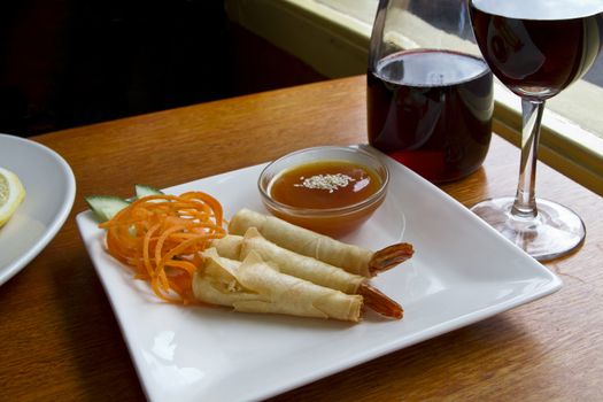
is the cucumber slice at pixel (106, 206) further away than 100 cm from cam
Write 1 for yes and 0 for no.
0
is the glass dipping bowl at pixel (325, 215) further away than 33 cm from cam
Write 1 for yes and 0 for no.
1
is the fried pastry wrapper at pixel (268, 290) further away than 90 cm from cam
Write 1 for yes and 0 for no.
0
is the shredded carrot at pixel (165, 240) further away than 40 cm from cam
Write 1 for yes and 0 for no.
1
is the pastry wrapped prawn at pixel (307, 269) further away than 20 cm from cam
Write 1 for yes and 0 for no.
1
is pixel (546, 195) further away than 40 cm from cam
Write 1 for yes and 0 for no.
1
